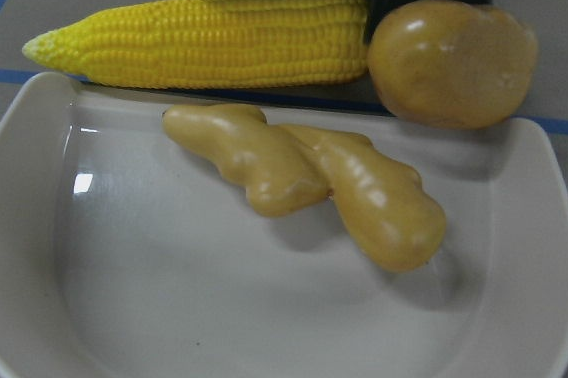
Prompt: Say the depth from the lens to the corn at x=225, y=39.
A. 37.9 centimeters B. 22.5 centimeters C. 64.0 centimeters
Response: B

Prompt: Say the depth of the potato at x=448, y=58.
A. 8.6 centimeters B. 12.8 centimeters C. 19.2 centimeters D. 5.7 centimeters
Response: C

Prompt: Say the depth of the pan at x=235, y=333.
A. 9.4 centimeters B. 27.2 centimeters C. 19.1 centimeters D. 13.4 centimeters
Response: C

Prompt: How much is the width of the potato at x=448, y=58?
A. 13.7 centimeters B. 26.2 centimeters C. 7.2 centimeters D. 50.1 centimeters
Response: C

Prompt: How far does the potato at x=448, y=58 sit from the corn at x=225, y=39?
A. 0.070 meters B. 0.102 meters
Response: B

